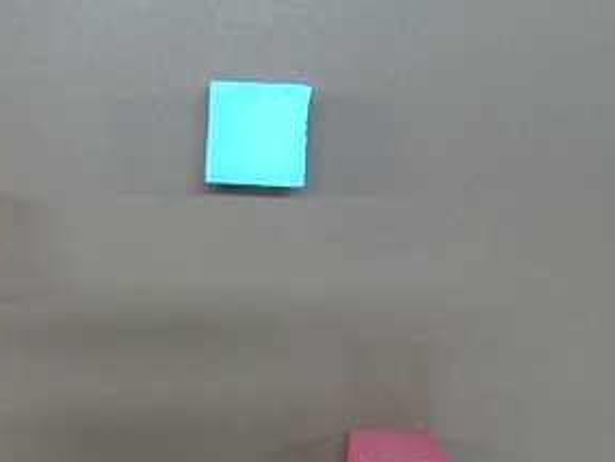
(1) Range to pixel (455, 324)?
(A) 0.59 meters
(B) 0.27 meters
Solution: A
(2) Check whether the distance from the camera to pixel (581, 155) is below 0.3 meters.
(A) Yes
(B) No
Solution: B
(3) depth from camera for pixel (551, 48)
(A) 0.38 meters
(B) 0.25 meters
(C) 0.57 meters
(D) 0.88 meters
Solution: C
